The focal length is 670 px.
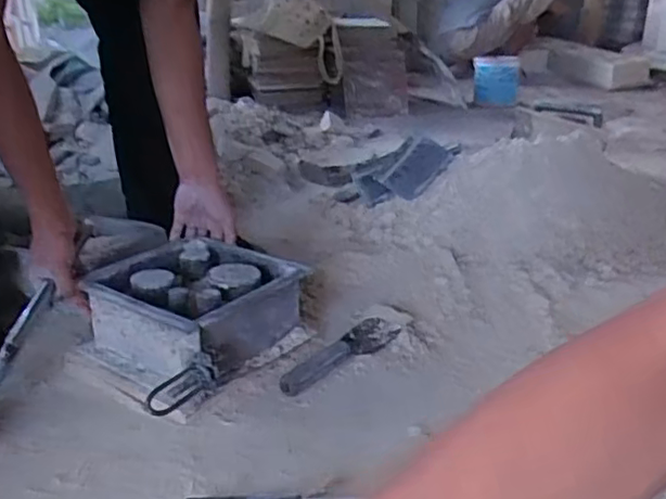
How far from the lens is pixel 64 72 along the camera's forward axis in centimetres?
242.8

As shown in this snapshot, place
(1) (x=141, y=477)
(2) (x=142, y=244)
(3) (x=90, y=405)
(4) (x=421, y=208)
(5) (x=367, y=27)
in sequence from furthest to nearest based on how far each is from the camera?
(5) (x=367, y=27)
(4) (x=421, y=208)
(2) (x=142, y=244)
(3) (x=90, y=405)
(1) (x=141, y=477)

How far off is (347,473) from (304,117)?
165.7 centimetres

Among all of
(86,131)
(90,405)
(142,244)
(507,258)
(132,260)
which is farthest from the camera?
(86,131)

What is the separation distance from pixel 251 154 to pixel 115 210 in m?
0.460

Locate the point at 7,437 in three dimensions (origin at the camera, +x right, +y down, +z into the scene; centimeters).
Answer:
(-38.8, 22.4, 80.1)

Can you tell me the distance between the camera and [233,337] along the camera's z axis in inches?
35.25

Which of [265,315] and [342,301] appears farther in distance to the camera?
[342,301]

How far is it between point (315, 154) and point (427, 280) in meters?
0.784

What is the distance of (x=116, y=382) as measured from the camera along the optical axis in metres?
0.883

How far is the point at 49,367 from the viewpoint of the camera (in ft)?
3.110

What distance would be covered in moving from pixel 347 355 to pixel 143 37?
54.1cm

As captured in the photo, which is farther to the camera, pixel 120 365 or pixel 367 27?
pixel 367 27

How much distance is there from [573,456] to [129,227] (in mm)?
1010

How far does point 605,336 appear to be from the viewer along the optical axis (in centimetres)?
30.7

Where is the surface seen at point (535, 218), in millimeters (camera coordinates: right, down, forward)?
(396, -60, 1318)

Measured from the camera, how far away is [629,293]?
1.211m

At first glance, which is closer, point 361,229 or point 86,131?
point 361,229

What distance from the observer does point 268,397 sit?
34.69 inches

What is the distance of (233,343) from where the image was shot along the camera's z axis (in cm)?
89.5

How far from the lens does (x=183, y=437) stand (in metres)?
0.791

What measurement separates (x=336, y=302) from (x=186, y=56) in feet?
1.494

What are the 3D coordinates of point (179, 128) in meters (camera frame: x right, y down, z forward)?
(-0.235, -0.185, 1.032)
